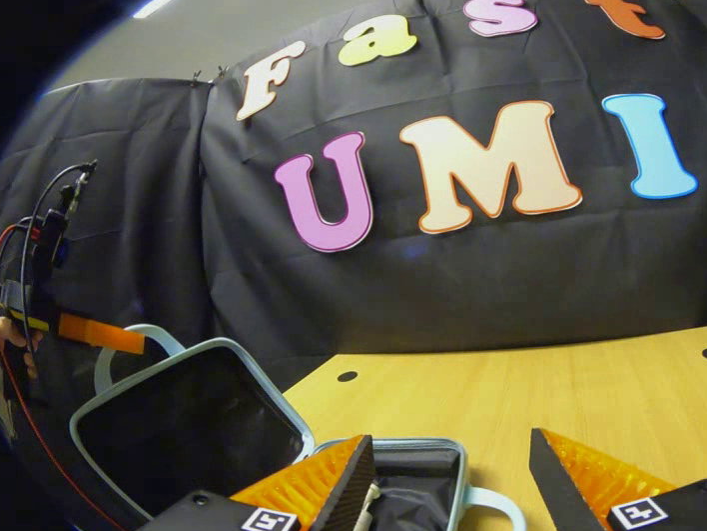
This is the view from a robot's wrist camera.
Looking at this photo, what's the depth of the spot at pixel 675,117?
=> 14.7 inches.
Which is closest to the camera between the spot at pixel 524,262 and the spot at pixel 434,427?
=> The spot at pixel 434,427 is closer.
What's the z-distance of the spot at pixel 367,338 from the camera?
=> 35.1 inches, roughly.
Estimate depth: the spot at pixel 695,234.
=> 15.4 inches.
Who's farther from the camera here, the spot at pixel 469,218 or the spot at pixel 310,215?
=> It would be the spot at pixel 310,215.
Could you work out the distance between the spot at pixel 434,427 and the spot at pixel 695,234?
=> Somewhere around 29.7 inches.
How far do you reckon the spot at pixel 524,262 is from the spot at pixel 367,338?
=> About 19.5 inches.
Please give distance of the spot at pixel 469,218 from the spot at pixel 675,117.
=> 24.8 inches
